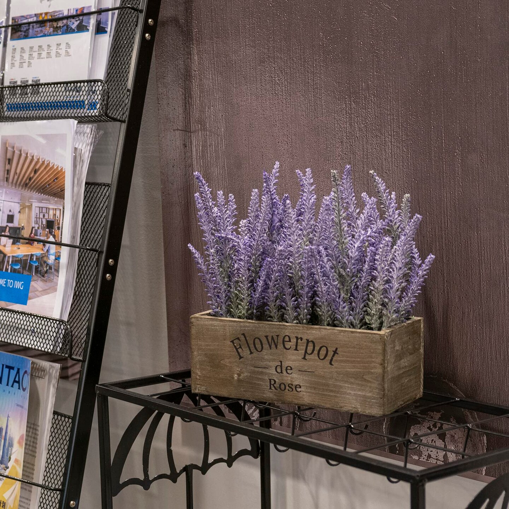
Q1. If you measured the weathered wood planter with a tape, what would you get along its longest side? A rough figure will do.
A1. My estimate is 25 centimetres.

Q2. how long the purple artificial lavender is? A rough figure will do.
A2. Somewhere around 27 centimetres.

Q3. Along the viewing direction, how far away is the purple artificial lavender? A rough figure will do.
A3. 106 centimetres from the camera.

